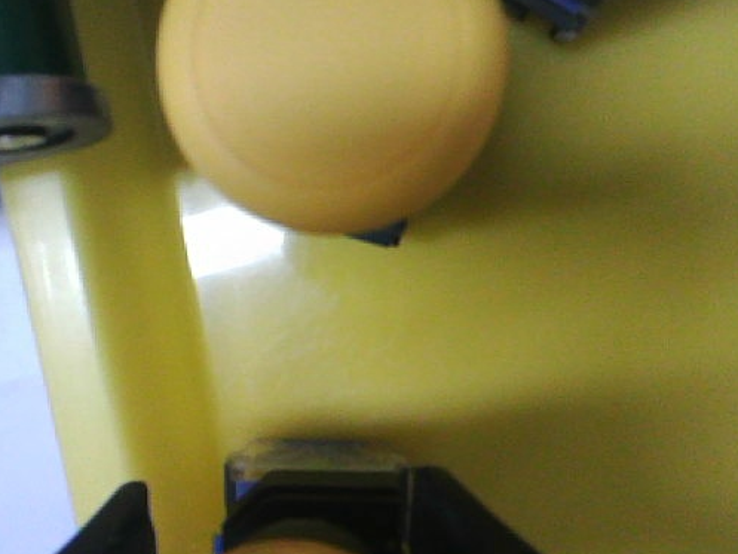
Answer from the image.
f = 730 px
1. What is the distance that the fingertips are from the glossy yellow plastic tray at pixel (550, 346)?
~7.3 centimeters.
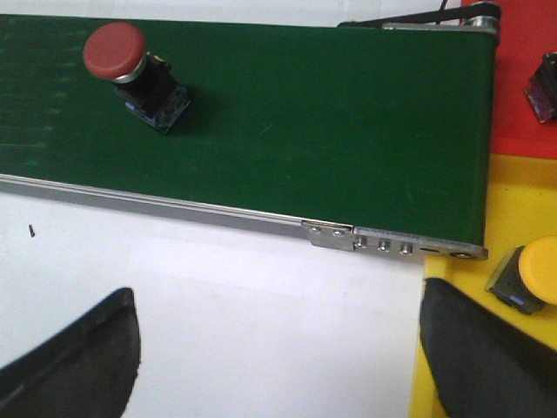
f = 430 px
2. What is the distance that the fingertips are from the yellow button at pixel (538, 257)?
~19.1 centimeters.
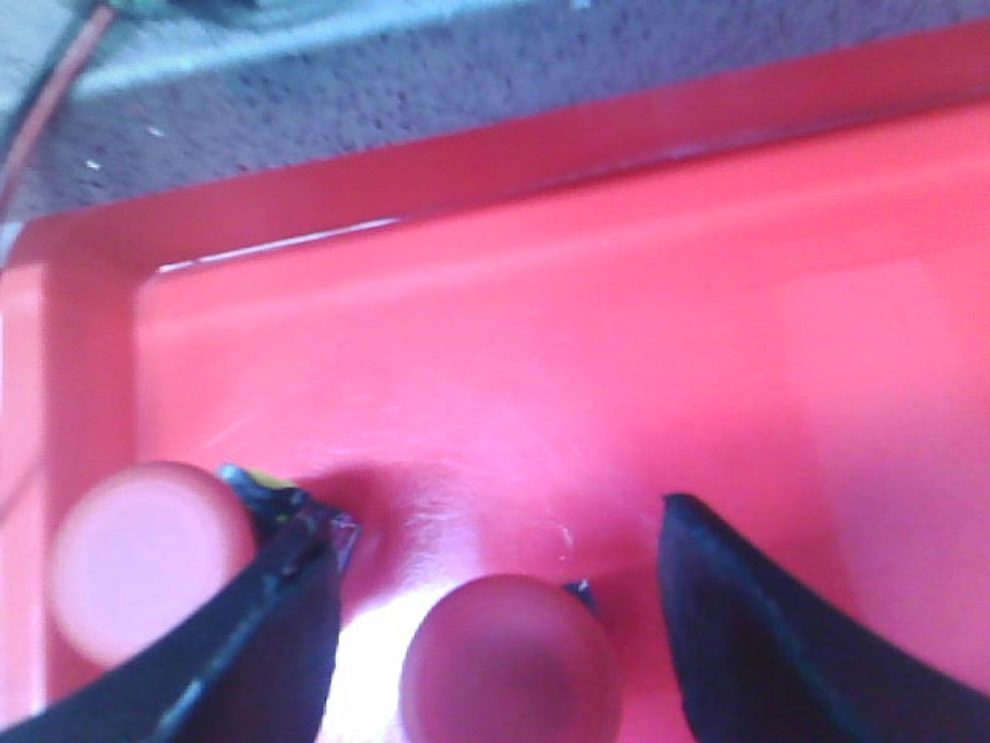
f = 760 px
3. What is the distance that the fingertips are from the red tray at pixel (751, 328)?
~13.1 centimeters.
